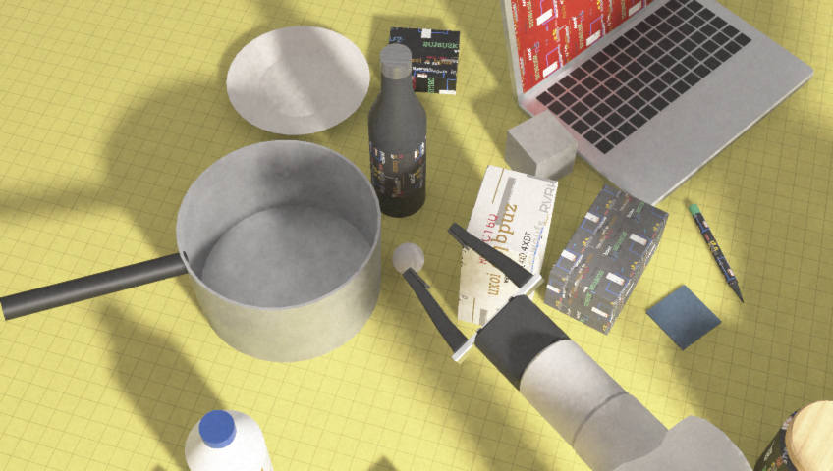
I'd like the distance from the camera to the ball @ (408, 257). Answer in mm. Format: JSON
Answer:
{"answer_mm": 1137}
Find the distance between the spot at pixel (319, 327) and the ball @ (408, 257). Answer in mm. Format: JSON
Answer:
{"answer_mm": 134}
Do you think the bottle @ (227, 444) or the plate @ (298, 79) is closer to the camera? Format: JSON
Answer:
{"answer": "bottle"}
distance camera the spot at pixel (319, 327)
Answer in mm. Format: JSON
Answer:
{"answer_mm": 1057}
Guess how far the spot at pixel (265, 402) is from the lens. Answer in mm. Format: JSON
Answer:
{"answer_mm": 1083}
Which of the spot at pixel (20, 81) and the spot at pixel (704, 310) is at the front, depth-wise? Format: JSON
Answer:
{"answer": "spot at pixel (704, 310)"}
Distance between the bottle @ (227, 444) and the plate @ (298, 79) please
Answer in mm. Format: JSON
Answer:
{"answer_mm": 534}
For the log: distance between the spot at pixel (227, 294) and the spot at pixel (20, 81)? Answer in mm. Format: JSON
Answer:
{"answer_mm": 407}
